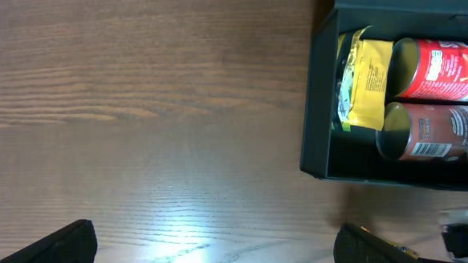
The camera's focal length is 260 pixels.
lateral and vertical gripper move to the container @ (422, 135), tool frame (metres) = right 0.223, down 0.042
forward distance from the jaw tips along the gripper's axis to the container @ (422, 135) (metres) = 0.179
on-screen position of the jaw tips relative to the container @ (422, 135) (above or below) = below
